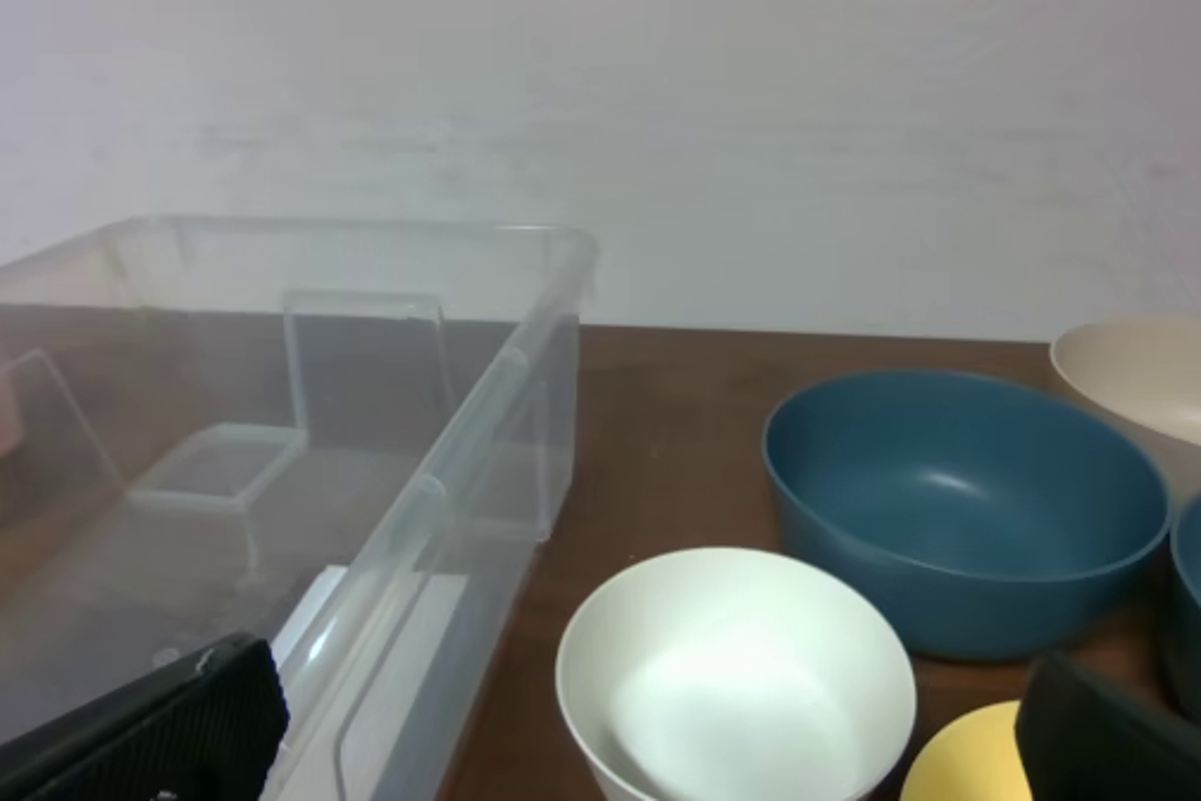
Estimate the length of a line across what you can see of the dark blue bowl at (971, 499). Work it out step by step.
Physical size ~ 15.9 cm
Edges: (802, 392), (1106, 605)
Size in the image = sqrt((1106 - 802)**2 + (605 - 392)**2) = 371 px
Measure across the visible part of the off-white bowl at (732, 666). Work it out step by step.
Physical size ~ 11.8 cm
Edges: (561, 703), (913, 703)
Size in the image = 913 - 561 = 352 px
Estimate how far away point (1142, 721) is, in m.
0.074
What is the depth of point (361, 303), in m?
0.414
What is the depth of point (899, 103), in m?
0.496
